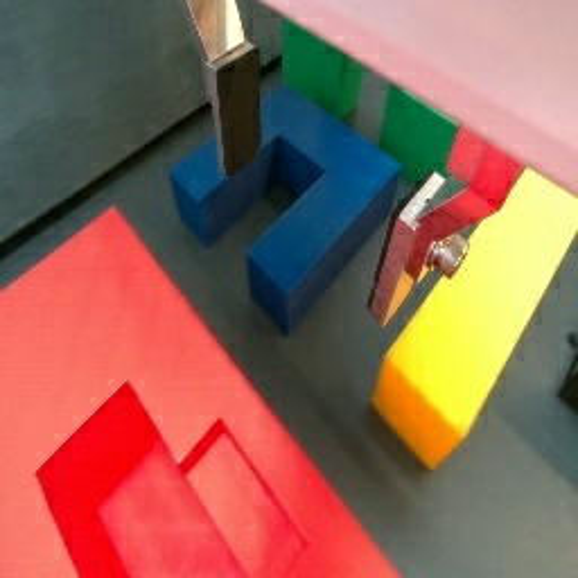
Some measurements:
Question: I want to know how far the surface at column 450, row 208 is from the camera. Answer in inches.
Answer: Roughly 4.1 inches from the viewpoint.

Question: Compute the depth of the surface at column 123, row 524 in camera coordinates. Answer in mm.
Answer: It's 146 millimeters away.

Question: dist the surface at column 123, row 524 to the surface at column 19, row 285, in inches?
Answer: Looks like 3.4 inches.

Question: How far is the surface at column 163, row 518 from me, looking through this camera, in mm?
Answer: Around 147 millimeters.

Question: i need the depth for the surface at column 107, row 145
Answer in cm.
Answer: It's 24.5 centimeters away.

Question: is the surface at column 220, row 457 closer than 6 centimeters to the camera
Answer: No.

